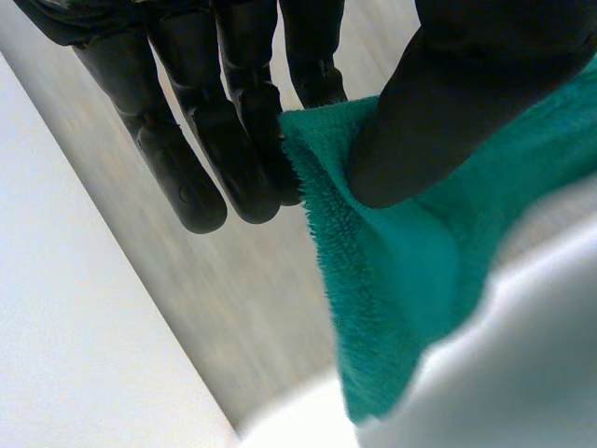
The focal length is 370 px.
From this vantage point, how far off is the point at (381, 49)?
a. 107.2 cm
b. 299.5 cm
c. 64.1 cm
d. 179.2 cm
c
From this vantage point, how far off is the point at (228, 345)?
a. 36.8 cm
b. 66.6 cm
b
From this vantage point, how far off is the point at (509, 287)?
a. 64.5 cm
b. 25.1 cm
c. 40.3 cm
a
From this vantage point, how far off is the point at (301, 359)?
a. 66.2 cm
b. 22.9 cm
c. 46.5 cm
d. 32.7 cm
a
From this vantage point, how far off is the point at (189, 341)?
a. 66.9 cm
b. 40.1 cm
a
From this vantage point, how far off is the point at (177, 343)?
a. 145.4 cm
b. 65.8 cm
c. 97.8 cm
b
